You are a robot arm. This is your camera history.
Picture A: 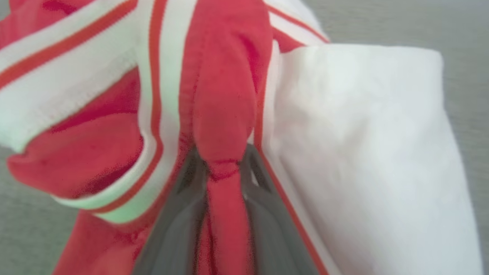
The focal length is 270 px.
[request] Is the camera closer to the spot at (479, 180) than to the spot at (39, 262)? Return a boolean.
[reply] False
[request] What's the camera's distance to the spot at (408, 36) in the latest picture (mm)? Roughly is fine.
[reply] 179 millimetres.
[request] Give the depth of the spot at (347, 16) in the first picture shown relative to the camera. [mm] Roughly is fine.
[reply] 180 millimetres.
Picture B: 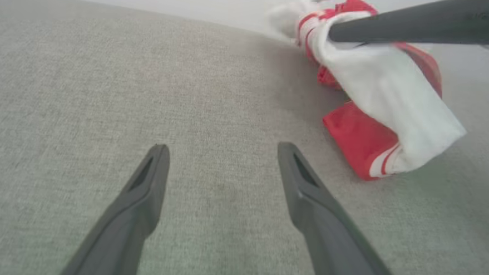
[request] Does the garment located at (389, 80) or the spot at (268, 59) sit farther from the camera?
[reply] The spot at (268, 59).
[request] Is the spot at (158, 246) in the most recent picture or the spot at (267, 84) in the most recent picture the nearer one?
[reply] The spot at (158, 246) in the most recent picture.
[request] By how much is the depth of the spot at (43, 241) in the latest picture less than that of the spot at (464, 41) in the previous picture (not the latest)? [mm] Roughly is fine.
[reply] 56 millimetres.
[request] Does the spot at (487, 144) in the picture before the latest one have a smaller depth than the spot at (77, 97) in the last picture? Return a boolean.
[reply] True
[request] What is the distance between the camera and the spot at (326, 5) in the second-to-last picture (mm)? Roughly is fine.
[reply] 184 millimetres.
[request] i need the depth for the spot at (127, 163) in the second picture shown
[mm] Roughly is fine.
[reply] 169 millimetres.
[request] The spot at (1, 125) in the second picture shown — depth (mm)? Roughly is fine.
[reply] 165 millimetres.
